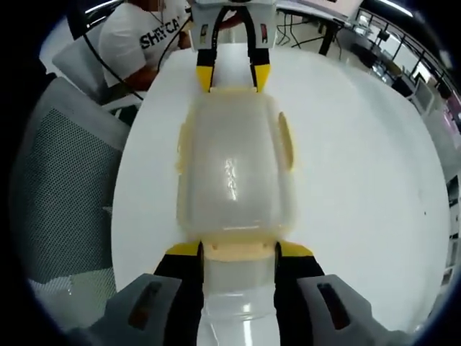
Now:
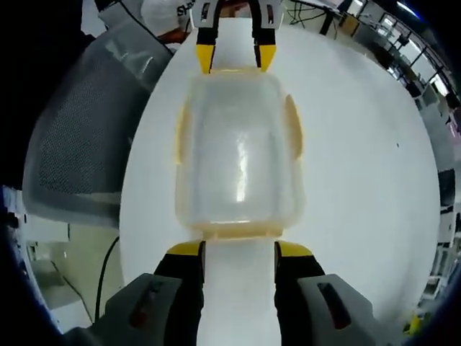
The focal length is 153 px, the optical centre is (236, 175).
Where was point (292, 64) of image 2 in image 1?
[327, 143]
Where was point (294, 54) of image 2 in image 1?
[323, 113]
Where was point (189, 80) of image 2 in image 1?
[158, 218]
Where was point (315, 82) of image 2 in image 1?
[359, 177]
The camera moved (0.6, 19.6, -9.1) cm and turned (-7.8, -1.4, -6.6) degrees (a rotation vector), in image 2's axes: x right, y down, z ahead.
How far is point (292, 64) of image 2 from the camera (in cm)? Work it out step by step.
In image 1: (327, 143)
Lens distortion: too large to triangulate
Estimated depth ≈ 25.9 cm
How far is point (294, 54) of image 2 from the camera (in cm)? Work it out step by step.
In image 1: (323, 113)
Lens distortion: too large to triangulate
Estimated depth ≈ 27.3 cm
